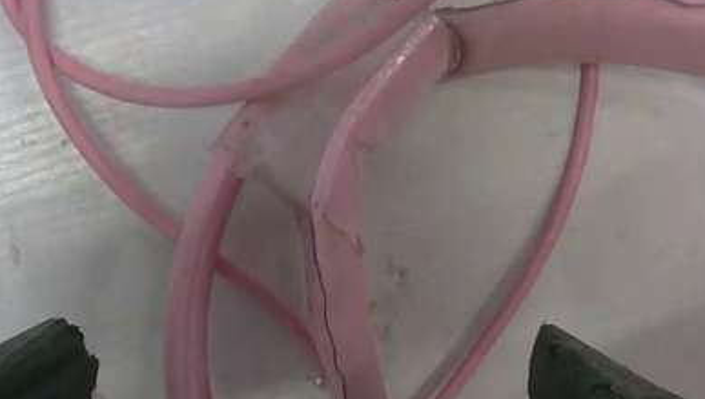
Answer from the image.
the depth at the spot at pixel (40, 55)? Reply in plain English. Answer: Roughly 6.9 inches.
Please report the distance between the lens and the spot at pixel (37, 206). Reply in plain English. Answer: Around 7.1 inches.
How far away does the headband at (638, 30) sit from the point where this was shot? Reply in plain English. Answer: 6.5 inches or so.
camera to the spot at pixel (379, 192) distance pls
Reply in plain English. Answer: It's roughly 7.8 inches from the lens.
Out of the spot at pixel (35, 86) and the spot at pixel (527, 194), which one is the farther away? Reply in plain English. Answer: I think the spot at pixel (527, 194).
